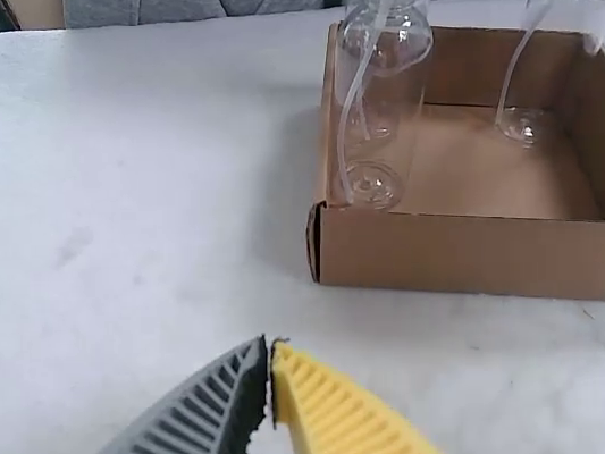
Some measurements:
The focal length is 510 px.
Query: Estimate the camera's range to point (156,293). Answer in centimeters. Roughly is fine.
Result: 29 cm
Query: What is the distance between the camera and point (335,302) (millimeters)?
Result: 278 mm
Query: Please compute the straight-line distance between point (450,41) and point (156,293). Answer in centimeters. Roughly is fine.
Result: 27 cm
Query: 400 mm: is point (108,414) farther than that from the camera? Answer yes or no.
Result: no
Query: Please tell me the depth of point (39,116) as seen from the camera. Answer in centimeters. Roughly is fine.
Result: 41 cm
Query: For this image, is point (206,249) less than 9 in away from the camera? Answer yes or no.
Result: no
